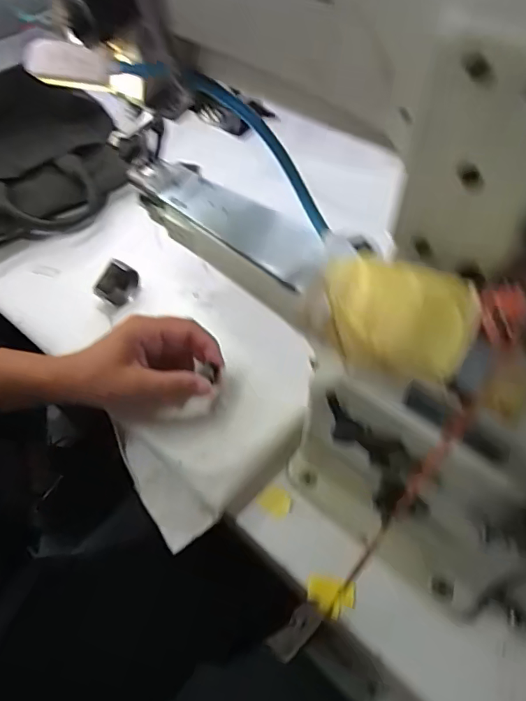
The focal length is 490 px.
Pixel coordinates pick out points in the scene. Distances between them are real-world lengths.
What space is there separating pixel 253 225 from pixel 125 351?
0.150 m

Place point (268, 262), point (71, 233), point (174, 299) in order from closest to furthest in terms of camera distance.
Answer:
point (268, 262) → point (174, 299) → point (71, 233)

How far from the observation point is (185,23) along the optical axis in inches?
9.78

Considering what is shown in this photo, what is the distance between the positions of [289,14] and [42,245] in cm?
47.1

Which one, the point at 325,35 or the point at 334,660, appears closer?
the point at 325,35

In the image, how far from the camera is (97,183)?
0.618 meters

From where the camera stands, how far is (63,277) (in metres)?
0.554

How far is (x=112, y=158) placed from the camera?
0.645m

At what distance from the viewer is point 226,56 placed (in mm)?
248

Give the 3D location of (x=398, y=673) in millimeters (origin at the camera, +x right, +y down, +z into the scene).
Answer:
(91, 221, 346)

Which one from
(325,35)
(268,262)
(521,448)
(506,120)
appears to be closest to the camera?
(506,120)

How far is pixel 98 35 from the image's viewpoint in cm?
28.9

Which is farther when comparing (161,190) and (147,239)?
(147,239)

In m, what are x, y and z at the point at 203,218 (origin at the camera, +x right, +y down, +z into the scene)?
(-0.048, -0.106, 0.391)

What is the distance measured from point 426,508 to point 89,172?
0.548 metres

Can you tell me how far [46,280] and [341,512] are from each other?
40.9 centimetres

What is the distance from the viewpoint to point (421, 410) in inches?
10.78

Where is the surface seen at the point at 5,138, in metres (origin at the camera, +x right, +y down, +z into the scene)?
(-0.333, -0.274, 0.606)

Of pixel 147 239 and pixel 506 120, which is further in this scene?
pixel 147 239

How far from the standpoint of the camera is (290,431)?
42.2 centimetres

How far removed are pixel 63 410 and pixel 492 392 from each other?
1.248m

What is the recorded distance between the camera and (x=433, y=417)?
27.0cm

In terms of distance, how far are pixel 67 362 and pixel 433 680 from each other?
1.196 feet
